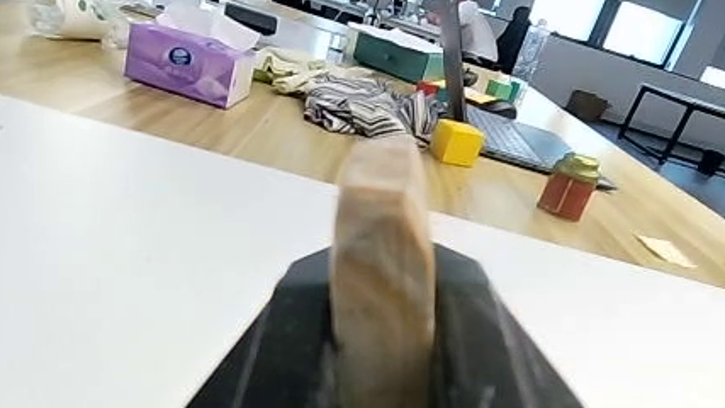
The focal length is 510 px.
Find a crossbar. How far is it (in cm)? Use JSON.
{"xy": [384, 271], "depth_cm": 5.9}
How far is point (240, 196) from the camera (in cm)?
37.2
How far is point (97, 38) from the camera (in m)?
0.663
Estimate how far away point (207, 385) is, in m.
0.061
